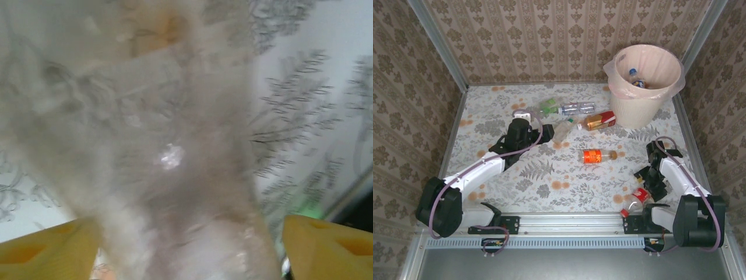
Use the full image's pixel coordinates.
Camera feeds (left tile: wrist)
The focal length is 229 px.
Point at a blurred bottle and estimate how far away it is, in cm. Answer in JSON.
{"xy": [175, 157], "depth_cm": 10.3}
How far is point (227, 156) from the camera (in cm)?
10.5
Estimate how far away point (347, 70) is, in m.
0.091
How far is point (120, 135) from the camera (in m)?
0.096
